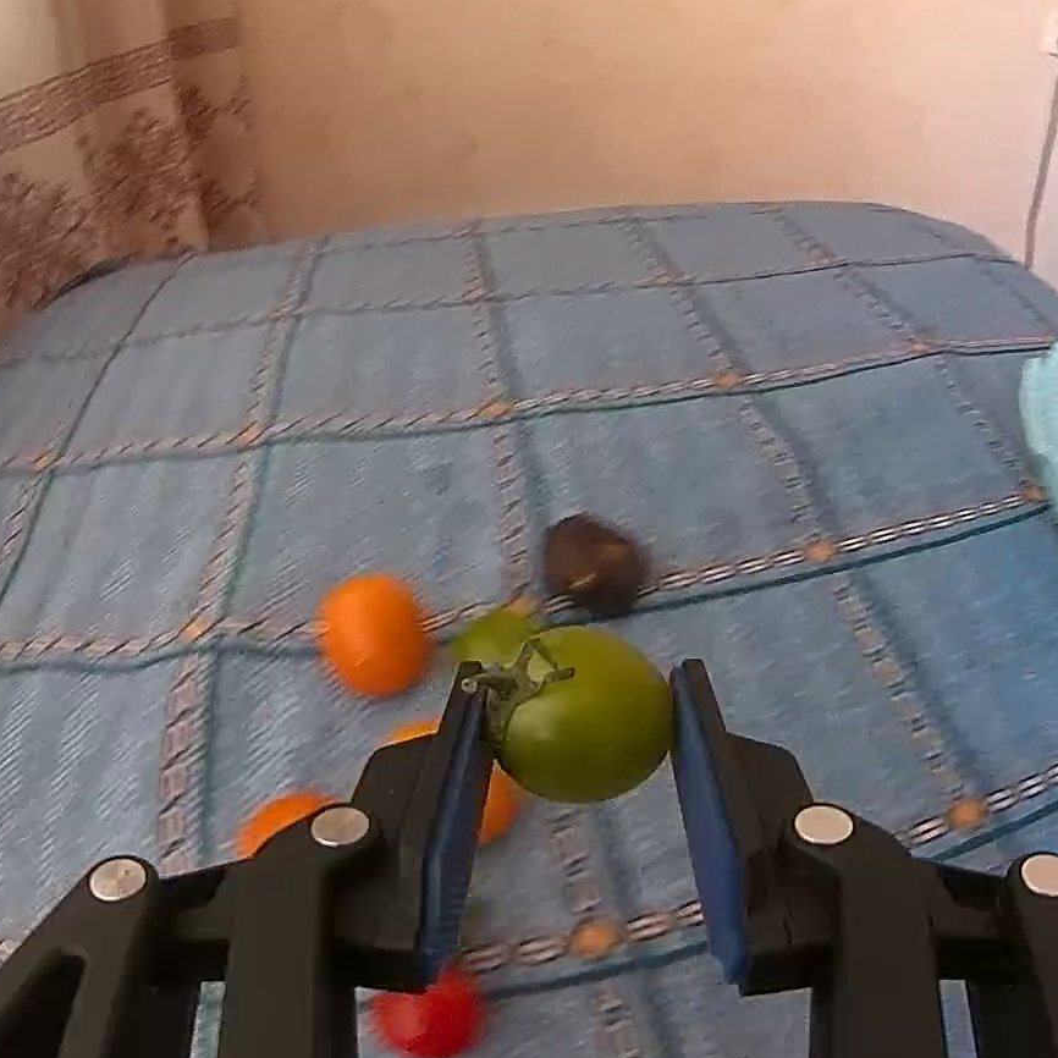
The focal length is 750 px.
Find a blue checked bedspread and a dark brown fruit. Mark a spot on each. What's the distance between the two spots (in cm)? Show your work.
Blue checked bedspread: pixel (712, 370), depth ≈ 40.5 cm
Dark brown fruit: pixel (593, 562), depth ≈ 27.0 cm
Difference in the image plane ≈ 11.4 cm
Depth difference = 40.5 - 27.0 = 13.5 cm
Distance = √(difference in the image plane² + depth difference²) = √(11.4² + 13.5²) = 17.7 cm
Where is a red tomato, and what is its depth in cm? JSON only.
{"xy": [434, 1020], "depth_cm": 15.1}
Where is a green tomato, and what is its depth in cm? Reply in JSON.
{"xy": [590, 721], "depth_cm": 10.4}
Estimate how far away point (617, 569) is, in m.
0.27
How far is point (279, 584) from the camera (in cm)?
28.2
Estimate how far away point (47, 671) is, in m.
0.24
